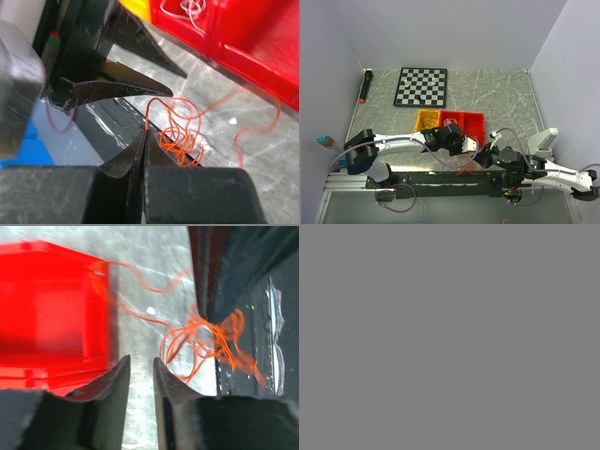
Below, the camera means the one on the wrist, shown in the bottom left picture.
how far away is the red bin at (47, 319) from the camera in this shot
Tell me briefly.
The depth is 24.1cm.

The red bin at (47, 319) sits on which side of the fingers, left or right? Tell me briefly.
Going by the photo, left.

